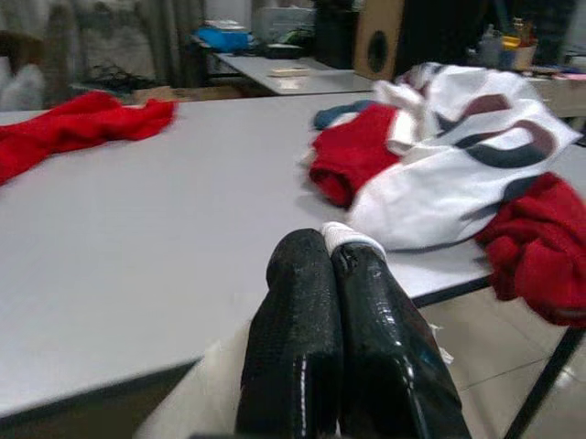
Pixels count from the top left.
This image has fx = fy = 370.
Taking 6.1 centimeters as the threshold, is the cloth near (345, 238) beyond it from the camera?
Yes
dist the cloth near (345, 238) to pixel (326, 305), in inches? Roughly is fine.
It comes to 1 inch.
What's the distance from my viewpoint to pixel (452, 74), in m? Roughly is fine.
It's 0.42 meters away.
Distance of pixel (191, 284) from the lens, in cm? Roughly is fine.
Somewhere near 30 centimeters.
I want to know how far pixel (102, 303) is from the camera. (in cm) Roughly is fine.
It's 28 centimeters away.
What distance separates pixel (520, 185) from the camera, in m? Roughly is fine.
Its depth is about 0.35 meters.
